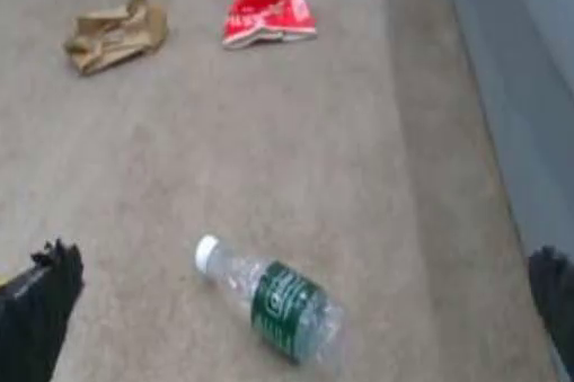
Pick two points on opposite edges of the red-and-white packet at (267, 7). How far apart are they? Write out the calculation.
Physical size ≈ 14.7 cm
Endpoints: (227, 13), (307, 3)
Size in the image = √((307 − 227)² + (13 − 3)²) = 81 px
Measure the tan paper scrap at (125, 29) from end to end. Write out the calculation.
Physical size ≈ 17.7 cm
Endpoints: (67, 56), (163, 12)
Size in the image = √((163 − 67)² + (56 − 12)²) = 106 px
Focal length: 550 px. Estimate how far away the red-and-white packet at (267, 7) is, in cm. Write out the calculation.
Depth = focal length × physical size ÷ size in the image = 550 × 14.7 ÷ 81 = 99.8 cm
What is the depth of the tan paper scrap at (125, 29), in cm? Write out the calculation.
Depth = focal length × physical size ÷ size in the image = 550 × 17.7 ÷ 106 = 91.8 cm
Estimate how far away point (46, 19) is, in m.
1.052
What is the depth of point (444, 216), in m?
0.692
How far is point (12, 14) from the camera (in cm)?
106.9
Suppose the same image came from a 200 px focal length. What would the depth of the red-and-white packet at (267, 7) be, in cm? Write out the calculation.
Depth = focal length × physical size ÷ size in the image = 200 × 14.7 ÷ 81 = 36.3 cm
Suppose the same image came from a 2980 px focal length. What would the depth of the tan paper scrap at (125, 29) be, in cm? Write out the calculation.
Depth = focal length × physical size ÷ size in the image = 2980 × 17.7 ÷ 106 = 497.6 cm
